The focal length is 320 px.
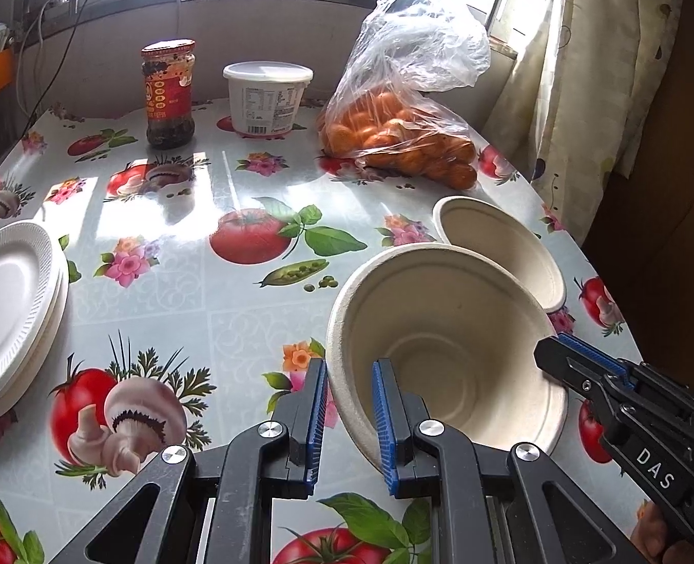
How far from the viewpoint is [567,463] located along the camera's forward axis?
169mm

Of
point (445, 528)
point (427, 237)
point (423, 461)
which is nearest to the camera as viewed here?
point (445, 528)

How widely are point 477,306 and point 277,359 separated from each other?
0.127 m

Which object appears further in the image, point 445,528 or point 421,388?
point 421,388

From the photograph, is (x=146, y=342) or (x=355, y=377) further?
(x=146, y=342)

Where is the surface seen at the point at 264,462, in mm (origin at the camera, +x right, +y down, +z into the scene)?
(-21, 46, 69)

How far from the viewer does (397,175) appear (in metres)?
0.373

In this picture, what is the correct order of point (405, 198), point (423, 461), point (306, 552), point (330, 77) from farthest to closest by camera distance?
point (330, 77), point (405, 198), point (306, 552), point (423, 461)

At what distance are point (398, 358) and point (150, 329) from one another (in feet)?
0.531

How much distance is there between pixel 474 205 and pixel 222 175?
256 millimetres

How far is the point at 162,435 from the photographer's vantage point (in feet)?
0.461

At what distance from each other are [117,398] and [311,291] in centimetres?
15.5

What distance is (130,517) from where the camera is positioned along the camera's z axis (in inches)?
1.71

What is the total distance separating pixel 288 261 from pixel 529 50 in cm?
68.2

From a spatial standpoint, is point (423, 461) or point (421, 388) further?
point (421, 388)

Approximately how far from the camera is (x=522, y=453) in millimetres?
63

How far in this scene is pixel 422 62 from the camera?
28.9 cm

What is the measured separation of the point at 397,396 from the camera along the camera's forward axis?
0.095 meters

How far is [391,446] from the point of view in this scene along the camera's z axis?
2.90 inches

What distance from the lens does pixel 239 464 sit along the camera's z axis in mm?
63

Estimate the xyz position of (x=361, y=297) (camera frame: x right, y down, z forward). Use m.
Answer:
(0.007, 0.007, 0.151)

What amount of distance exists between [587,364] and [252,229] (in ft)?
0.849

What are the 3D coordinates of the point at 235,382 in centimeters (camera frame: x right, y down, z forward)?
(-6.7, 6.0, 17.3)
